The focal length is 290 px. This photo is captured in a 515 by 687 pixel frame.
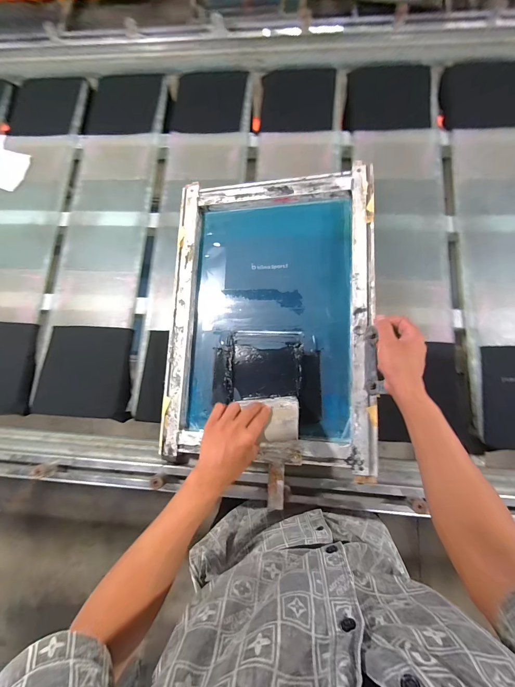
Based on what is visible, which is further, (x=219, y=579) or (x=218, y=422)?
(x=218, y=422)

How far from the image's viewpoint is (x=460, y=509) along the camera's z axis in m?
0.34

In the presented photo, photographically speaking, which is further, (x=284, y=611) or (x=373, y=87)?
(x=373, y=87)

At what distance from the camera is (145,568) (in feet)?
1.09

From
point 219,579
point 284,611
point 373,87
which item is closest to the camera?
point 284,611

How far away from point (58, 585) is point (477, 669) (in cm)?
157.1

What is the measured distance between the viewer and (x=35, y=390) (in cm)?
62.1

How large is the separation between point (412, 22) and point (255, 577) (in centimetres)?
113.7

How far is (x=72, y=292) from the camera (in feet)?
2.20

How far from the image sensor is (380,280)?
585 mm

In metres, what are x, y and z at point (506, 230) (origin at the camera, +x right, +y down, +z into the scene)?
(0.497, -0.225, 0.582)

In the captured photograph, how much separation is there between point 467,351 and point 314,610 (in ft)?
1.77

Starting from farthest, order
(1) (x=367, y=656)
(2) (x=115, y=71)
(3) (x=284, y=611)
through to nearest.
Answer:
(2) (x=115, y=71), (3) (x=284, y=611), (1) (x=367, y=656)

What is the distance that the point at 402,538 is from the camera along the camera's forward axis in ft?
2.25

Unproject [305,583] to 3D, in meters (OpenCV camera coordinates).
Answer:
(0.043, 0.215, 0.263)

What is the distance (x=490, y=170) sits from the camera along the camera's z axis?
61.4 cm

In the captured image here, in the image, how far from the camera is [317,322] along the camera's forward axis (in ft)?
1.80

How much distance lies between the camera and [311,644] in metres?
0.22

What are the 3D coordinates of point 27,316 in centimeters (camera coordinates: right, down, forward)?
(-51.8, -6.0, 66.0)

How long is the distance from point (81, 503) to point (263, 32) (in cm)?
172.1

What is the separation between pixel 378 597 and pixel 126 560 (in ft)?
0.89

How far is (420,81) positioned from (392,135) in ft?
0.35

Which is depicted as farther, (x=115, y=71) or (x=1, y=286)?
(x=115, y=71)
